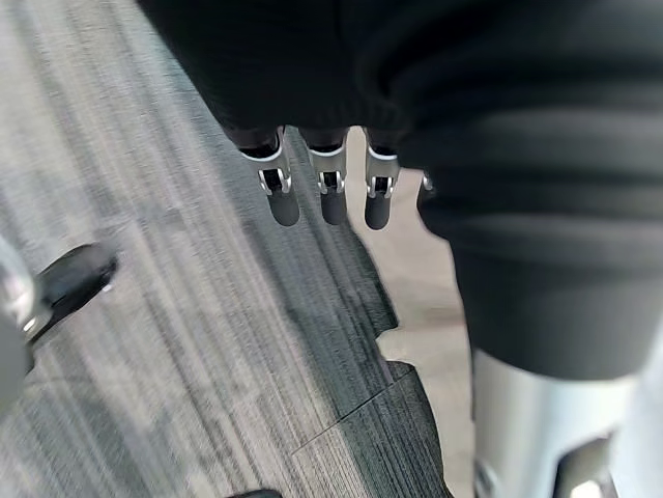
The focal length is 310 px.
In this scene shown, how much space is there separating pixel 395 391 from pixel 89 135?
0.680 meters

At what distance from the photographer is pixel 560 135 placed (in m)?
0.044

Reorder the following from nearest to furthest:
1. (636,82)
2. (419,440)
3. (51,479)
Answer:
(636,82)
(51,479)
(419,440)

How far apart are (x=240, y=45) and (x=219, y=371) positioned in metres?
0.535

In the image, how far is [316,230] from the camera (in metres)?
0.589

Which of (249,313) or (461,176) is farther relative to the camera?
(249,313)

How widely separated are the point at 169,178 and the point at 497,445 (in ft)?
1.872

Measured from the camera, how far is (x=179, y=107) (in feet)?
1.728

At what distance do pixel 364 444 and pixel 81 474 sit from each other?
0.441 m

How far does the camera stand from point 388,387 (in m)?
0.610

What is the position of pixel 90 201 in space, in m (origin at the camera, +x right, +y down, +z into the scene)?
(-0.379, -0.086, 0.477)

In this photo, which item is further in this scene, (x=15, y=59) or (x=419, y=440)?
(x=419, y=440)

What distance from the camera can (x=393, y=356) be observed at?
436 millimetres

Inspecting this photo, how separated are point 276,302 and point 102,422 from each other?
0.993 feet

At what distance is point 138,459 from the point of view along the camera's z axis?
0.471 m

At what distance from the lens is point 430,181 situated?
6.2cm

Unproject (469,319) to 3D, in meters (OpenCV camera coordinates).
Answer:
(0.026, 0.012, 0.064)

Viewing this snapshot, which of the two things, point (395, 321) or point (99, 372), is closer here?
point (99, 372)

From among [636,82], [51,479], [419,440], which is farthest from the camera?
[419,440]

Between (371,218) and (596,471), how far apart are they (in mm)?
144

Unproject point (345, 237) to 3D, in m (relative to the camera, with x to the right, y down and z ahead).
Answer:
(0.010, -0.042, 0.609)

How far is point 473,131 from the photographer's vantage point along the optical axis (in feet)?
0.159

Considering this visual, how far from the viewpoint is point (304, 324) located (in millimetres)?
564
